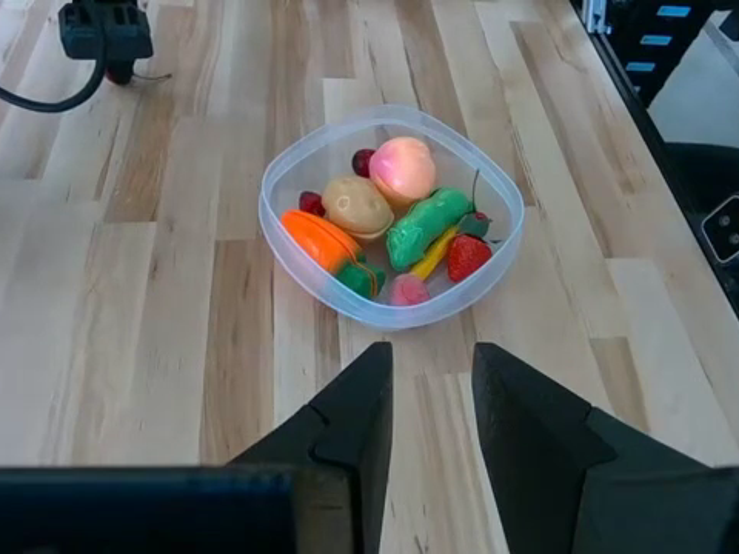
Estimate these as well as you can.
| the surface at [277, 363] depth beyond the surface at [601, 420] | 27 cm |
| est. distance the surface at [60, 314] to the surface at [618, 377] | 39 cm |
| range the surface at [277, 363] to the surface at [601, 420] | 28 cm |
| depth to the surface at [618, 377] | 35 cm |
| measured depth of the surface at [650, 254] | 41 cm |
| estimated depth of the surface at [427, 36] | 56 cm |
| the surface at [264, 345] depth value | 34 cm |
